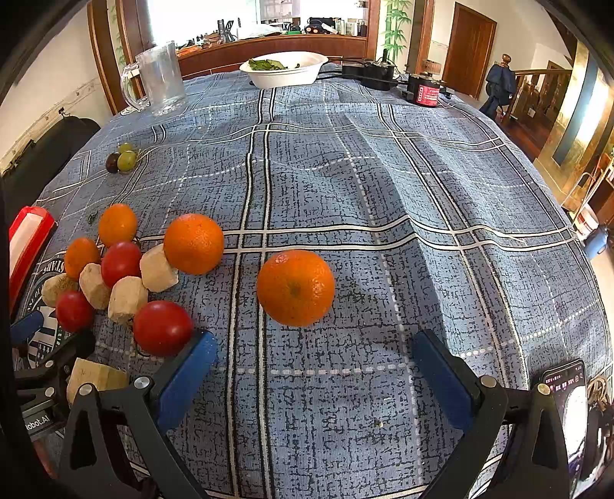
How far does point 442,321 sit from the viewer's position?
106 mm

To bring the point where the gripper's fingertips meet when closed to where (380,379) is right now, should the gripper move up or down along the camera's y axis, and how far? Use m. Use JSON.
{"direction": "down", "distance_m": 0.019}

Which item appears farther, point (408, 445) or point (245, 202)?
point (245, 202)

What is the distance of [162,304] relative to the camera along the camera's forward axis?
97 mm

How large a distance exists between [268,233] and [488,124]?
364 millimetres

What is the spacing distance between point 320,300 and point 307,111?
0.266 m

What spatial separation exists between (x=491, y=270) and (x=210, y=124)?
13.35 inches

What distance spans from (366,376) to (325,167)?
157 millimetres

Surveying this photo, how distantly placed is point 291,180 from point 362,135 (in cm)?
10.3

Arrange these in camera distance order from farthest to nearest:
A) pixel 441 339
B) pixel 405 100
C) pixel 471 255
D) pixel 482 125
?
pixel 405 100 → pixel 482 125 → pixel 471 255 → pixel 441 339

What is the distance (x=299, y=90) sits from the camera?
0.264m

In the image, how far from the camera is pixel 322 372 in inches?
4.07

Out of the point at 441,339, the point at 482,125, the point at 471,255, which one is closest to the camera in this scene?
the point at 441,339

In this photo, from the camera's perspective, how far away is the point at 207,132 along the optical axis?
0.790ft

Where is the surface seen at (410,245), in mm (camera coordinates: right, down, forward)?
(58, -11, 133)

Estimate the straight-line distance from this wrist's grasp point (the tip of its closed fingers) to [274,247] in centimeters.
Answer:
5.5

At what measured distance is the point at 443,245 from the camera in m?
0.143

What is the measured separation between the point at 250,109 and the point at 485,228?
29.0 cm

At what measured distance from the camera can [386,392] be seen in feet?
0.316

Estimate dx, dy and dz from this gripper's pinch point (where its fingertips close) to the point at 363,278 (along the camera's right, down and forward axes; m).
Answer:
(0.027, -0.028, 0.000)

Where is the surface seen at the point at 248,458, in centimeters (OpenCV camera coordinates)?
(-3.0, 8.9, 7.8)

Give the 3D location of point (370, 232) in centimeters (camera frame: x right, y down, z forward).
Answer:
(3.7, -2.1, 15.0)

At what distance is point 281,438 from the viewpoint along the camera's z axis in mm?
85

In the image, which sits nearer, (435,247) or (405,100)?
(435,247)

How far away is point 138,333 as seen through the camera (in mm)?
88

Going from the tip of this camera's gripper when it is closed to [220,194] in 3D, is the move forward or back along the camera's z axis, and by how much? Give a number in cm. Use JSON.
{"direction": "forward", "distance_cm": 4.3}

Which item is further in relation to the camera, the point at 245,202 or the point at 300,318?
the point at 245,202
